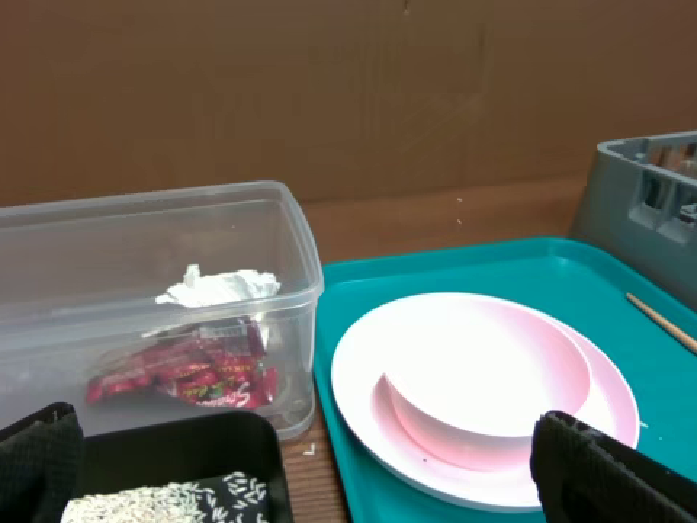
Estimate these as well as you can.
Operator: Estimate depth: pixel <160, 231>. Reply in plain English.
Robot: 390 mm from the camera.
Operator: What's the camera depth reading for pixel <112, 314>? Reply in plain English.
Robot: Its depth is about 398 mm.
Operator: Please give distance of pixel <115, 131> from pixel <112, 314>. Reply in plain English.
Robot: Approximately 249 mm.
